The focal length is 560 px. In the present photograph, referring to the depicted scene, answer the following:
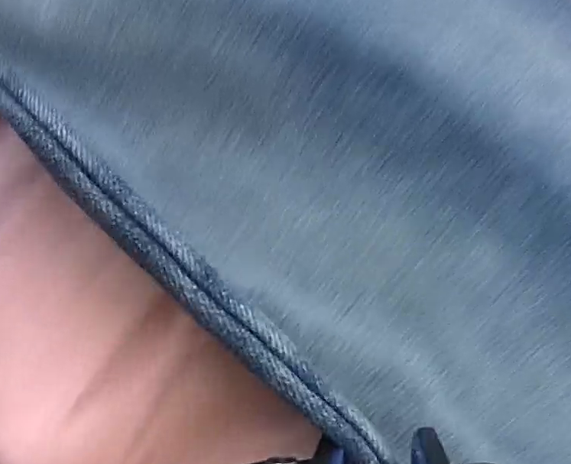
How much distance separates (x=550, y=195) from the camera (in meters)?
0.289

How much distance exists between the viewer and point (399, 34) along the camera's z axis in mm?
306

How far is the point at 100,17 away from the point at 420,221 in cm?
20.1

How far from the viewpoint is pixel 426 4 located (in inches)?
12.81

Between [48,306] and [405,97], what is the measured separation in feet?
0.673

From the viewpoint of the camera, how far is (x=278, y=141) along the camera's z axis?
284 mm

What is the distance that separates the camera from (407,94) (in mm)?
292

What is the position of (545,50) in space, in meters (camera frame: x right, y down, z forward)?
(0.161, -0.122, 0.329)

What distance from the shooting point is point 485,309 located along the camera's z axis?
27.2 centimetres

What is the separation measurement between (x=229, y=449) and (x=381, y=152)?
0.162 metres

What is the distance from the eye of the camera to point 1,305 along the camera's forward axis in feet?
0.812

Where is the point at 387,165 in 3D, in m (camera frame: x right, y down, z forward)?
(0.051, -0.034, 0.286)

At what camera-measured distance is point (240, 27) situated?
0.941 ft

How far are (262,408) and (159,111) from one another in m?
0.154

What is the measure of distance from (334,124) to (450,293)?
10.3 centimetres

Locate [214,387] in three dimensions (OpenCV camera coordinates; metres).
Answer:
(-0.032, 0.066, 0.239)

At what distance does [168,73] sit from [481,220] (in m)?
0.179

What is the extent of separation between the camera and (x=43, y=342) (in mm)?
242
